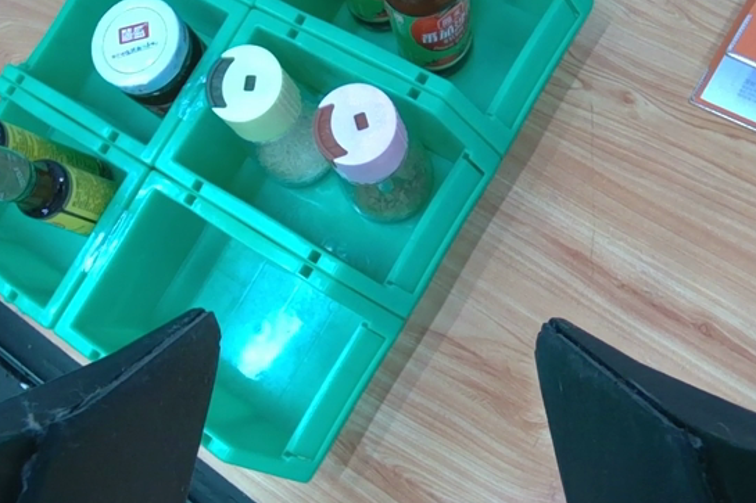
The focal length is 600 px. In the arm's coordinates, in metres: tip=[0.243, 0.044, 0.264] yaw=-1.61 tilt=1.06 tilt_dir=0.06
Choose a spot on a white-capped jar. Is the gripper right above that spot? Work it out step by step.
White-capped jar: at (258, 101)
Going straight down, the gripper lands at: (440, 352)
Offset right in the image: about -0.091 m
Offset up in the image: about 0.137 m
Image right, in the arm's axes = (cos(yaw), sin(yaw)) = (cos(-1.61), sin(-1.61)) = (-0.039, -0.999)
Image up, in the arm's axes = (-sin(yaw), cos(yaw)) = (0.999, -0.039)
Move = offset right * image right + offset up * image up = -0.091 * (-0.039, -0.999) + 0.137 * (0.999, -0.039) = (0.140, 0.086) m
Target = tip + move = (0.243, 0.044) + (0.140, 0.086) = (0.383, 0.130) m
Length of the move = sqrt(0.140^2 + 0.086^2) = 0.164 m
Lined up (within 0.02 m)? 0.164 >= 0.02, so no
